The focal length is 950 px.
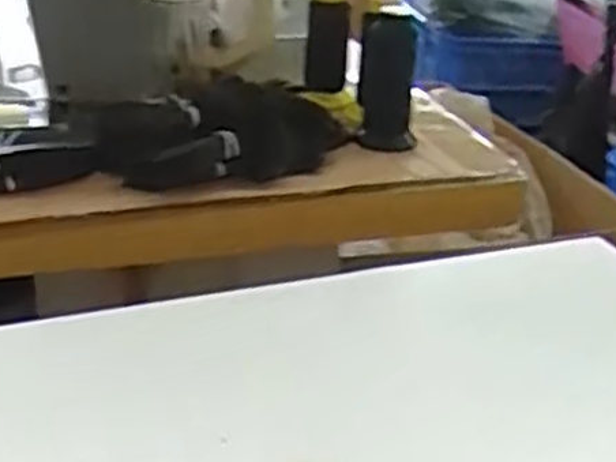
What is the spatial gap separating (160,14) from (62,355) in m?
0.385

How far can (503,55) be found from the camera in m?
1.827

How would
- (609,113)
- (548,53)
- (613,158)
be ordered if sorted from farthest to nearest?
(548,53)
(609,113)
(613,158)

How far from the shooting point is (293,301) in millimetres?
660

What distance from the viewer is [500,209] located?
820 mm

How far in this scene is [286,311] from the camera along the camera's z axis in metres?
0.662

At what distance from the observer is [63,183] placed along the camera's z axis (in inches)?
28.99

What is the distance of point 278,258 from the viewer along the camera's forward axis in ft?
2.640

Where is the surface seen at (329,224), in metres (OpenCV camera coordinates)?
(0.017, -0.006, 0.788)

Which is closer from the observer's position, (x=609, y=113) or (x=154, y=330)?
(x=154, y=330)

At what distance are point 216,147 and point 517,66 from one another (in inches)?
48.44

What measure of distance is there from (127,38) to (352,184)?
36.2 centimetres

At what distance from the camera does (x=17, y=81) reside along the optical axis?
95.7 cm

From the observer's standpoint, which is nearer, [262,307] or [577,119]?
[262,307]

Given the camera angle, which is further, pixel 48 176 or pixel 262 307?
pixel 48 176

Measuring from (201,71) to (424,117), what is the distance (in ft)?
0.697

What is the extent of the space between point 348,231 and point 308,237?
0.034 metres

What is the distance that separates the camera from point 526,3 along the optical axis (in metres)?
1.746

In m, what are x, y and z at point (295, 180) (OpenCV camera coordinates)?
(-0.010, -0.040, 0.762)

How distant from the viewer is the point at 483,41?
1809mm

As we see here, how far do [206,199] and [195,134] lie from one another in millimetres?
55

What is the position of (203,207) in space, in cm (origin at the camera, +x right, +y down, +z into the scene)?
(-8.0, -1.8, 74.3)

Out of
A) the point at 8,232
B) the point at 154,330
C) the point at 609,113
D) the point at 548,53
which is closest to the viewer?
the point at 154,330
